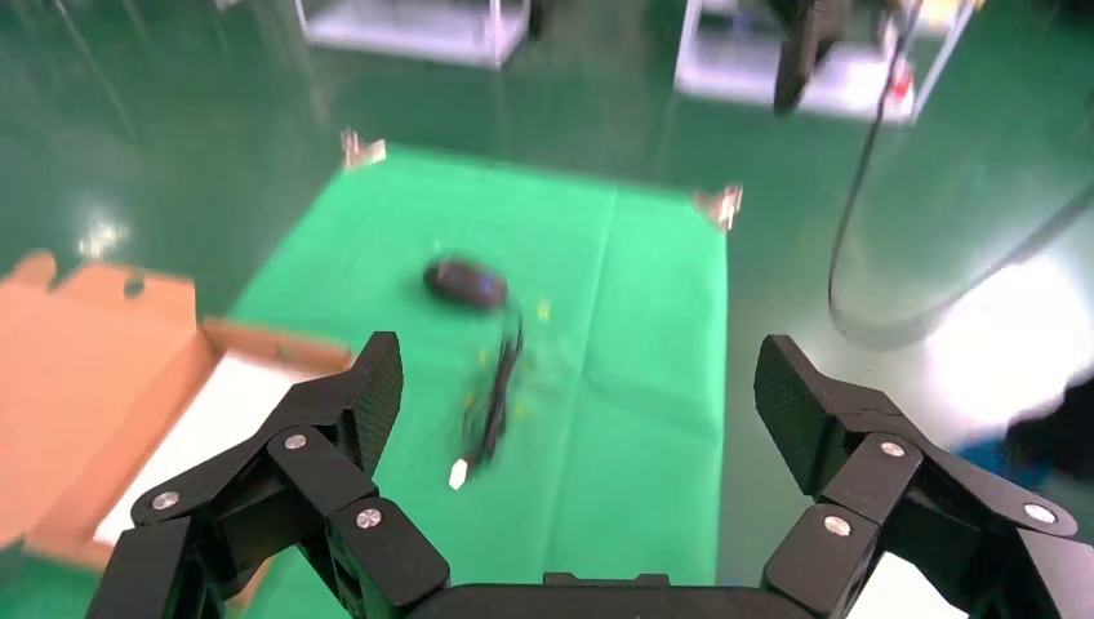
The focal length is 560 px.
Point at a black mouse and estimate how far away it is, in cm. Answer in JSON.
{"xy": [461, 283], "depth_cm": 65.7}
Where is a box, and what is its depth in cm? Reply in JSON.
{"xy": [111, 355], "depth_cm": 56.4}
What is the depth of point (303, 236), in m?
0.736
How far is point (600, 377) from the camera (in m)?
0.614
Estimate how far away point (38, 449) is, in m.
0.496
